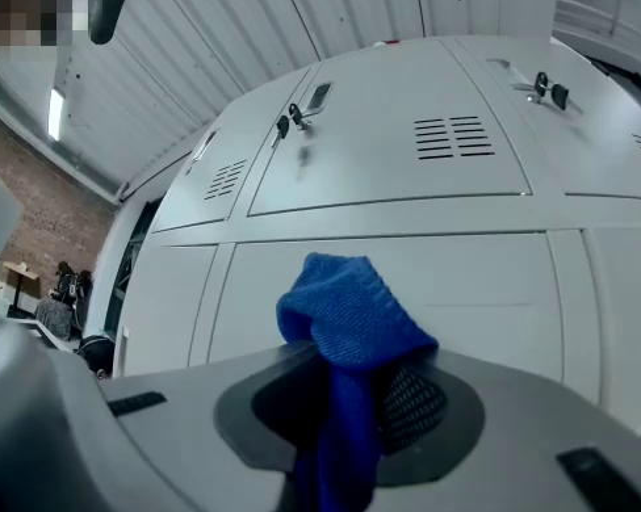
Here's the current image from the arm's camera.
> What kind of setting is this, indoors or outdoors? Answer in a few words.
Indoors
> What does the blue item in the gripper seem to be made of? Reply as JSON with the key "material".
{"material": "fabric"}
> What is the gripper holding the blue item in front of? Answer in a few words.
White metal lockers
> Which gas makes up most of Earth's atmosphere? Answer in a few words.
Nitrogen
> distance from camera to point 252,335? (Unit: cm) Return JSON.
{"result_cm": 15.3}
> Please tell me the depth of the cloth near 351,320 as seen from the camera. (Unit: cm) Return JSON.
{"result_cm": 7.8}
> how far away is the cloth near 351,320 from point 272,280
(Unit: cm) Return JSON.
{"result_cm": 10.1}
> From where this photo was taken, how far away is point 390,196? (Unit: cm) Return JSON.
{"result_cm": 14.4}
